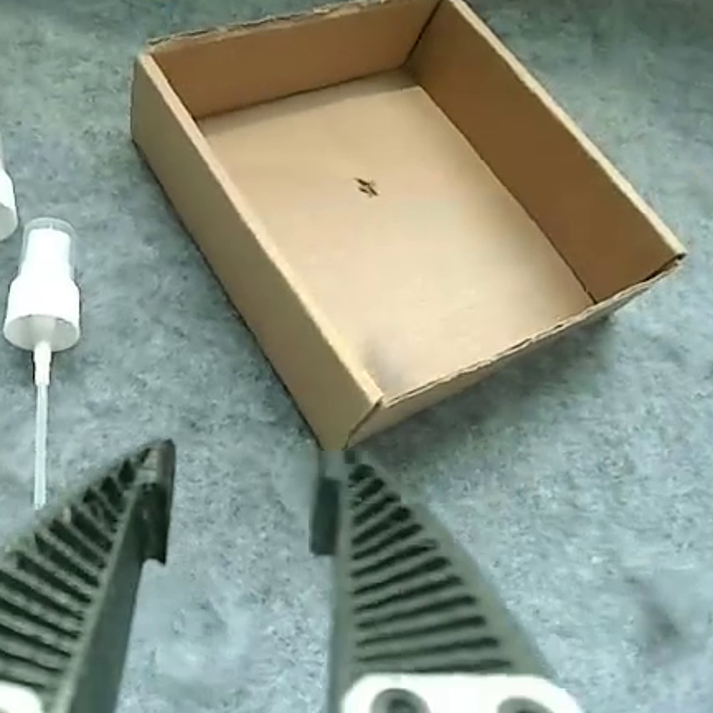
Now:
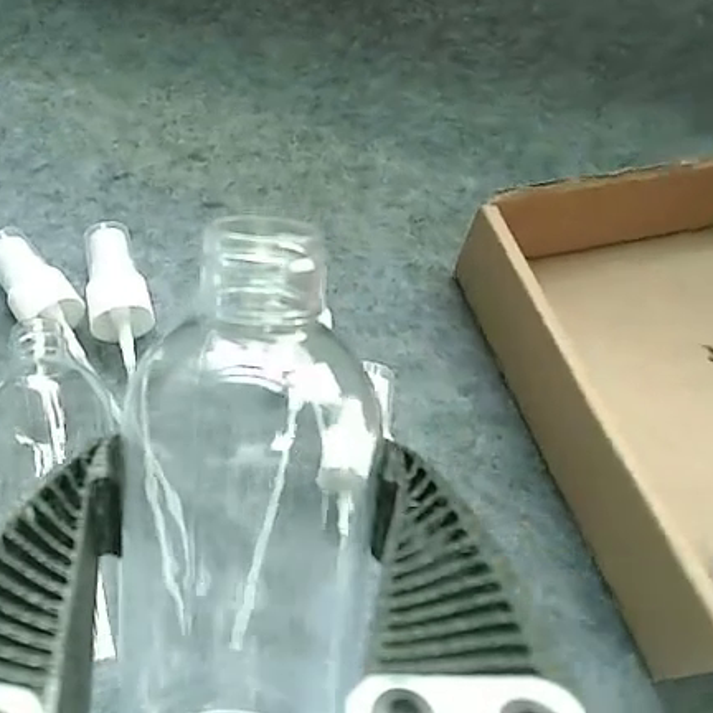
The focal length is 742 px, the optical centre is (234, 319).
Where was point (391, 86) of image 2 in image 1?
out of view
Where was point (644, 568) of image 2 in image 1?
[304, 356]
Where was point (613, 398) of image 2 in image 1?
[281, 231]
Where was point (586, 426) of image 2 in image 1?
[245, 243]
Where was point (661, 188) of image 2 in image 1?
[302, 39]
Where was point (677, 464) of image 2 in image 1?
[337, 278]
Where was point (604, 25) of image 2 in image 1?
out of view
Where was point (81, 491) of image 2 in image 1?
on the gripper
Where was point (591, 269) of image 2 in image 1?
[256, 123]
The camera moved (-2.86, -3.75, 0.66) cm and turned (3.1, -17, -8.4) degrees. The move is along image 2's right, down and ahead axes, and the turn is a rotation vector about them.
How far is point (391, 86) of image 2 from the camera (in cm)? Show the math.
In image 1: out of view, so can't triangulate
Estimated depth ~ 34.7 cm
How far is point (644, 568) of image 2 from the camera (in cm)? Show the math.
In image 1: (304, 356)
Lens distortion: small
Without the rotation = (304, 356) rotated by (-3.1, 17, 8.4) degrees = (530, 429)
Disparity in y = 429 - 568 = -139 px
Pixels from centre = 429 - 319 = 110 px
Depth = (focal length * move down - pixels from centre * move ahead) / disparity = (742 * (-3.75) - 110 * 0.66) / (-139) = (-2782.5 - 72.6) / (-139) = -2855.1 / (-139) = 20.5 cm
